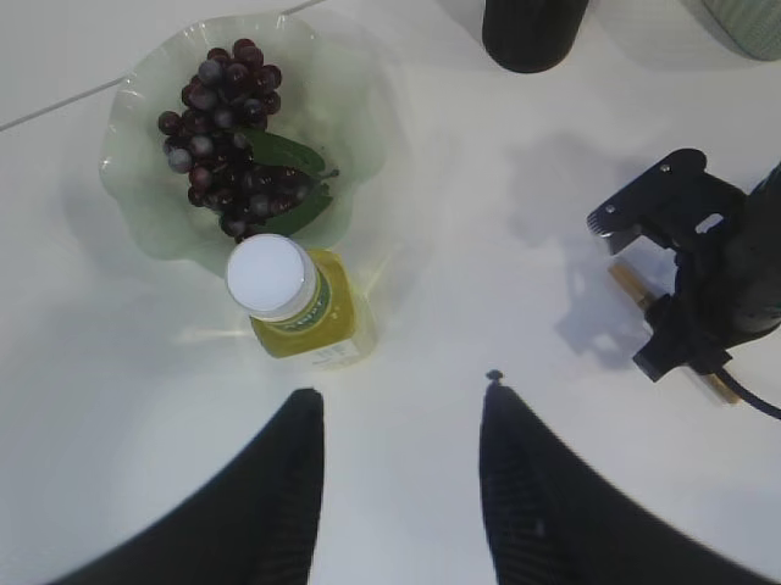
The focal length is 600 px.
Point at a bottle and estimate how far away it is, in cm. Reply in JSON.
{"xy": [308, 316], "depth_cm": 31.0}
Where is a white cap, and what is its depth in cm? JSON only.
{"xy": [270, 274], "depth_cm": 28.1}
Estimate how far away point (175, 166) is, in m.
0.455
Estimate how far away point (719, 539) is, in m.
0.426
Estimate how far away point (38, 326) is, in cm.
49.6
